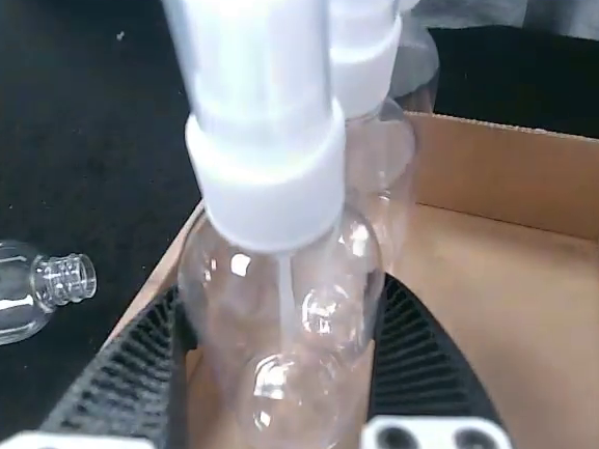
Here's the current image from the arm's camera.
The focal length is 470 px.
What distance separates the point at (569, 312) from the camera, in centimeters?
19 centimeters
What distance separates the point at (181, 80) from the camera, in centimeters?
31 centimeters
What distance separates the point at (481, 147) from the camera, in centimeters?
20 centimeters
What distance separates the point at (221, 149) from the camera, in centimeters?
7 centimeters
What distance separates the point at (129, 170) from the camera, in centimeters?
25 centimeters
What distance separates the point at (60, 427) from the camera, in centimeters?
8 centimeters
